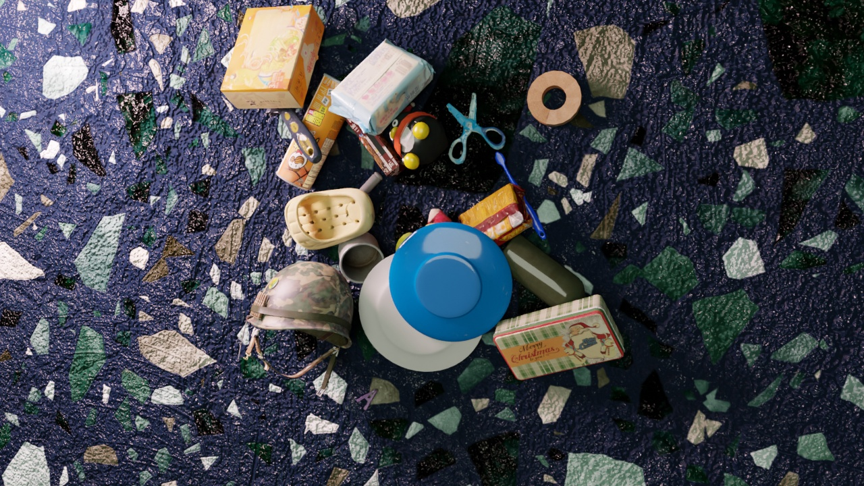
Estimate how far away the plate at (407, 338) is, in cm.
115.3
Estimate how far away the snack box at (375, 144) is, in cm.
118.5
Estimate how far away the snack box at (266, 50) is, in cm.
118.8
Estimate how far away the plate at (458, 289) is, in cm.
110.5
